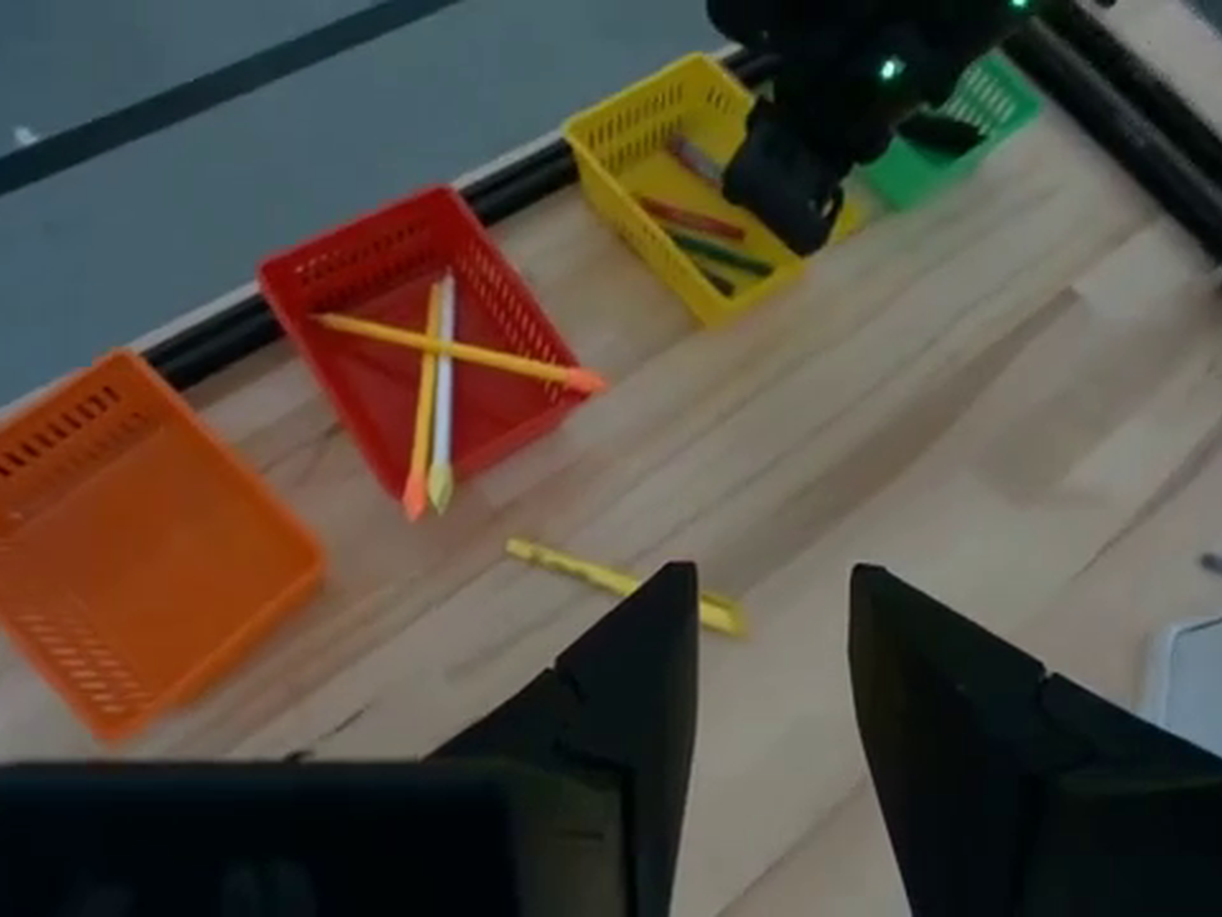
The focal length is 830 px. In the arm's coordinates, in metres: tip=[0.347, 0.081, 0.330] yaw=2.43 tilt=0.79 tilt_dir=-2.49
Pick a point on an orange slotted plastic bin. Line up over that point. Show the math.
Orange slotted plastic bin: pixel (105, 526)
Spot straight below the gripper: (597, 775)
Gap right in the image ≈ -0.253 m
Gap up in the image ≈ 0.114 m
Image right, in the arm's axes = (cos(yaw), sin(yaw)) = (cos(2.43), sin(2.43)) = (-0.757, 0.653)
Image up, in the arm's axes = (-sin(yaw), cos(yaw)) = (-0.653, -0.757)
Move = gap right * image right + gap up * image up = -0.253 * (-0.757, 0.653) + 0.114 * (-0.653, -0.757) = (0.117, -0.252) m
Target = tip + move = (0.347, 0.081) + (0.117, -0.252) = (0.464, -0.171) m
Distance to move = sqrt(0.117^2 + (-0.252)^2) = 0.278 m
Lined up before the move (within 0.02 m)? 0.278 >= 0.02, so no
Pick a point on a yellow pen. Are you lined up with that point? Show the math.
Yellow pen: pixel (586, 574)
Spot straight below the gripper: (597, 775)
Gap right in the image ≈ -0.011 m
Gap up in the image ≈ 0.100 m
Image right, in the arm's axes = (cos(yaw), sin(yaw)) = (cos(2.43), sin(2.43)) = (-0.757, 0.653)
Image up, in the arm's axes = (-sin(yaw), cos(yaw)) = (-0.653, -0.757)
Move = gap right * image right + gap up * image up = -0.011 * (-0.757, 0.653) + 0.100 * (-0.653, -0.757) = (-0.057, -0.083) m
Target = tip + move = (0.347, 0.081) + (-0.057, -0.083) = (0.290, -0.002) m
Distance to move = sqrt((-0.057)^2 + (-0.083)^2) = 0.101 m
Lined up (within 0.02 m)? 0.101 >= 0.02, so no
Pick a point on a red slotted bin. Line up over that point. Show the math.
Red slotted bin: pixel (365, 268)
Spot straight below the gripper: (597, 775)
Gap right in the image ≈ -0.144 m
Gap up in the image ≈ 0.259 m
Image right, in the arm's axes = (cos(yaw), sin(yaw)) = (cos(2.43), sin(2.43)) = (-0.757, 0.653)
Image up, in the arm's axes = (-sin(yaw), cos(yaw)) = (-0.653, -0.757)
Move = gap right * image right + gap up * image up = -0.144 * (-0.757, 0.653) + 0.259 * (-0.653, -0.757) = (-0.060, -0.290) m
Target = tip + move = (0.347, 0.081) + (-0.060, -0.290) = (0.287, -0.209) m
Distance to move = sqrt((-0.060)^2 + (-0.290)^2) = 0.296 m
Lined up before the move (within 0.02 m)? 0.296 >= 0.02, so no
